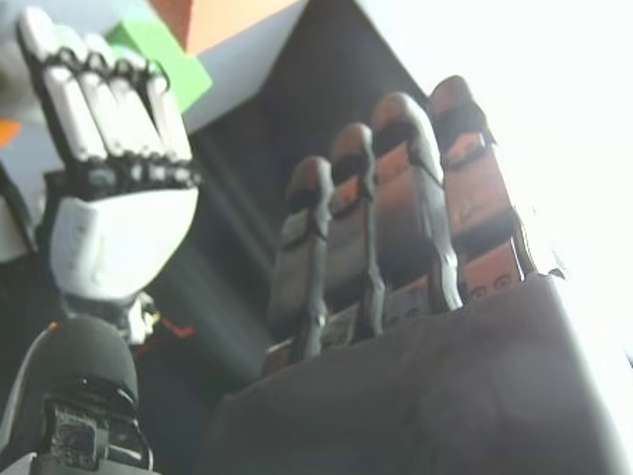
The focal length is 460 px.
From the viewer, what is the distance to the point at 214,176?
926 millimetres

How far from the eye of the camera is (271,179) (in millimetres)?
953

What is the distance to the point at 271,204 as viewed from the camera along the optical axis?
0.951 meters

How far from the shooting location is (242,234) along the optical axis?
934 mm

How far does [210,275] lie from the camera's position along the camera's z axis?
90.8cm
